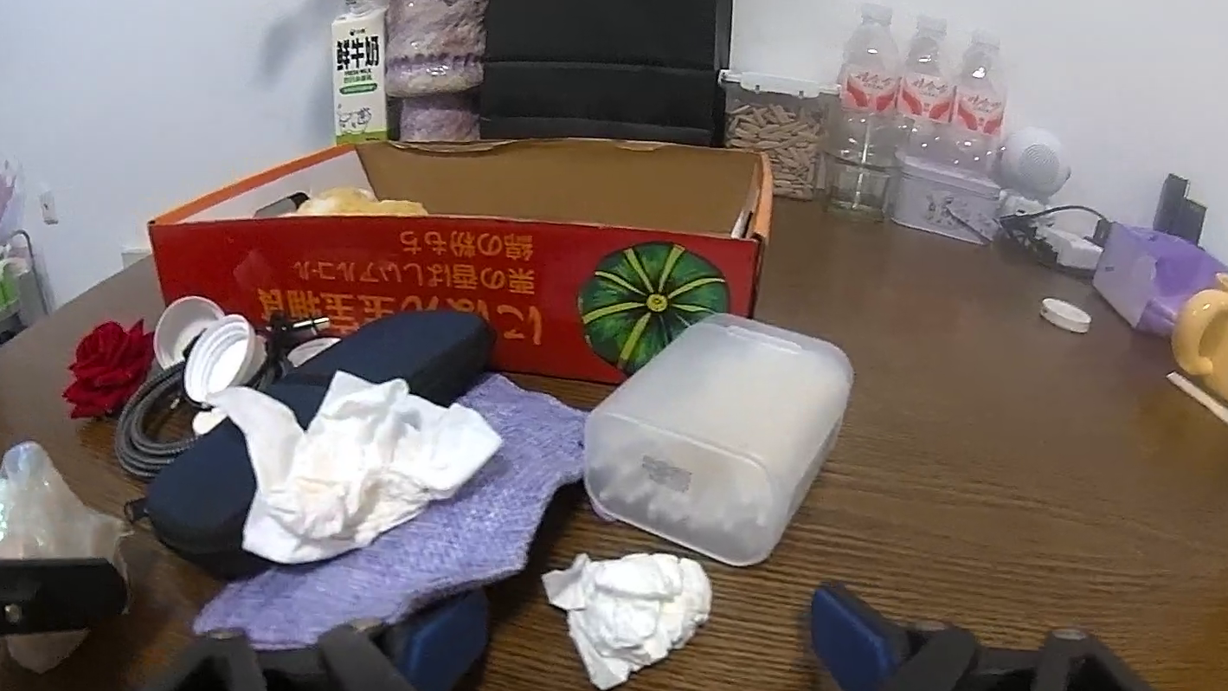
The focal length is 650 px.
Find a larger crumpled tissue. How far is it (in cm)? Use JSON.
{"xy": [357, 472], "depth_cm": 15.1}
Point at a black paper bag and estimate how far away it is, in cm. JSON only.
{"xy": [608, 13], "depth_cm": 54.1}
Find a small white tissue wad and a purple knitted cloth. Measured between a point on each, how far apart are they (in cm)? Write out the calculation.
Small white tissue wad: at (630, 615), depth ≈ 15.1 cm
Purple knitted cloth: at (444, 532), depth ≈ 14.7 cm
Offset in the image plane ≈ 4.9 cm
Depth offset = 15.1 - 14.7 = 0.4 cm
Distance = √(offset in the image plane² + depth offset²) = √(4.9² + 0.4²) = 4.9 cm
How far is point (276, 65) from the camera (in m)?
0.732
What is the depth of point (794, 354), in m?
0.215
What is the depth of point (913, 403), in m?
0.278
